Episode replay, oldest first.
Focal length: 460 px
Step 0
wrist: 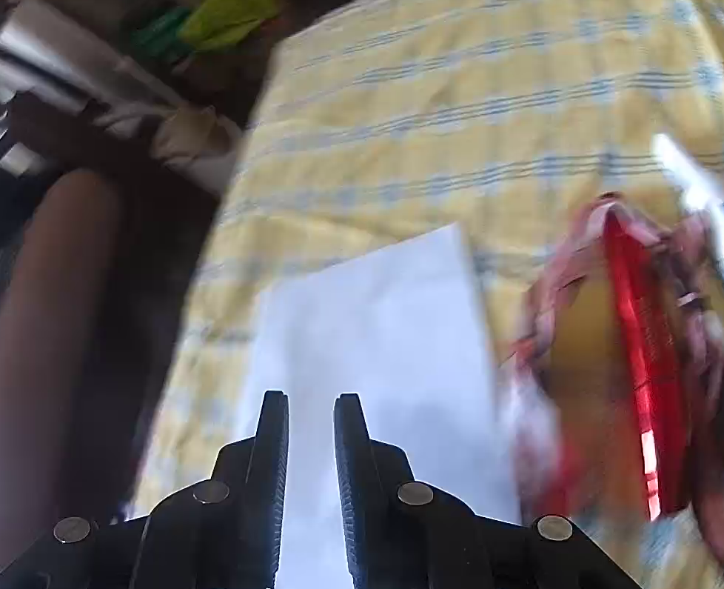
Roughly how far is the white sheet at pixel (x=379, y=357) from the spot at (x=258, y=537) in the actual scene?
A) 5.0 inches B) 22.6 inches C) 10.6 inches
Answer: A)
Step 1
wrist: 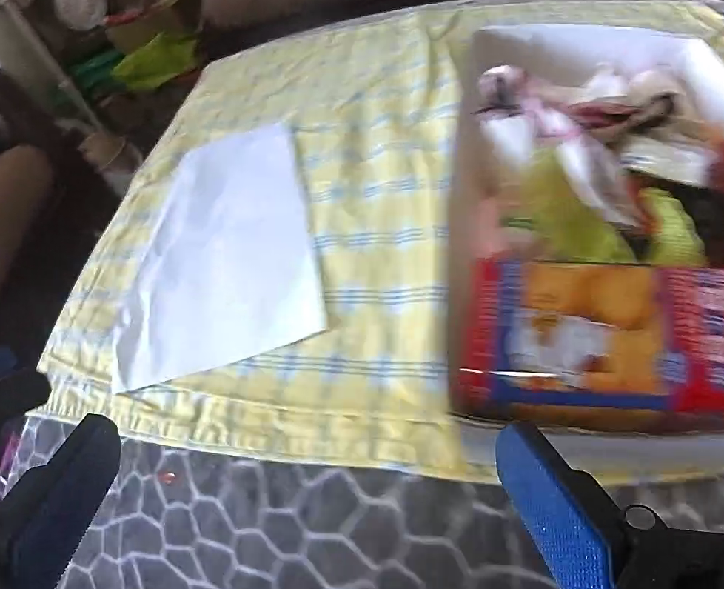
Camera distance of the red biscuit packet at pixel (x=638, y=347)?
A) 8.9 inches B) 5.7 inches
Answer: B)
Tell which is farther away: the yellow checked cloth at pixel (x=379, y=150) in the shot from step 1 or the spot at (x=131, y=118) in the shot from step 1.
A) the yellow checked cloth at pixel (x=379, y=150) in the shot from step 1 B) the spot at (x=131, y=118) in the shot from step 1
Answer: B)
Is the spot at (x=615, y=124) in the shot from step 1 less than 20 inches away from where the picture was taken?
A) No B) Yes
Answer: B)
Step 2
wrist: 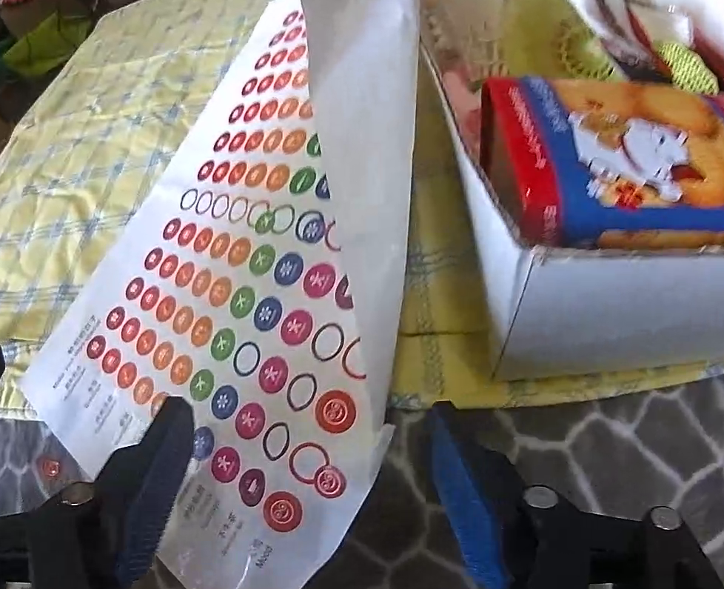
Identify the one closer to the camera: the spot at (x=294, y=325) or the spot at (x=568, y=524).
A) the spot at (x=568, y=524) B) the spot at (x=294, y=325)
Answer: A)
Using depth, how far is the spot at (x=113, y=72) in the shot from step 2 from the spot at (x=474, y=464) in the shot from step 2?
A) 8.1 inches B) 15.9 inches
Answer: B)
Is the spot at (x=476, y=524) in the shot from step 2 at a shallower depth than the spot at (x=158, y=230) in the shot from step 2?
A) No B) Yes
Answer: B)
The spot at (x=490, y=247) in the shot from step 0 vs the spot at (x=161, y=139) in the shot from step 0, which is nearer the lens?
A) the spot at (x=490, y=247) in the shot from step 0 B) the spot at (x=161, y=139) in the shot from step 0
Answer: A)
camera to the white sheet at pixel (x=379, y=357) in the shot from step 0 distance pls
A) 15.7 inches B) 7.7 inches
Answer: B)
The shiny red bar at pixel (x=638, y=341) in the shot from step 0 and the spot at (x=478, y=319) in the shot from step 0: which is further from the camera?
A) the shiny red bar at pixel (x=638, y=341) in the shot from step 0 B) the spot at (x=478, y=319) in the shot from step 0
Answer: B)
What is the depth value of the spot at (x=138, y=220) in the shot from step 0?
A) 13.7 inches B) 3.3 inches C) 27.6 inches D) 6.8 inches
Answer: C)
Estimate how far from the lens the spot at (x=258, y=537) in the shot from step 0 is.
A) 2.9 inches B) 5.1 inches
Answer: A)
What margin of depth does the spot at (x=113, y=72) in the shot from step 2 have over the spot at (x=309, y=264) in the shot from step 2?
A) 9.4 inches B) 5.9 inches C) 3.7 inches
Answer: B)
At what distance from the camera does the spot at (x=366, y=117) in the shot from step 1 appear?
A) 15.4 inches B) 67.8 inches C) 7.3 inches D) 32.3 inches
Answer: A)
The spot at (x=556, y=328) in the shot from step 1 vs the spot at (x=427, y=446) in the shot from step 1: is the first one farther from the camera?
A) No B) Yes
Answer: A)
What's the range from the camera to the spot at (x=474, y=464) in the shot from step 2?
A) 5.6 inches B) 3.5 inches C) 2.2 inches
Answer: B)
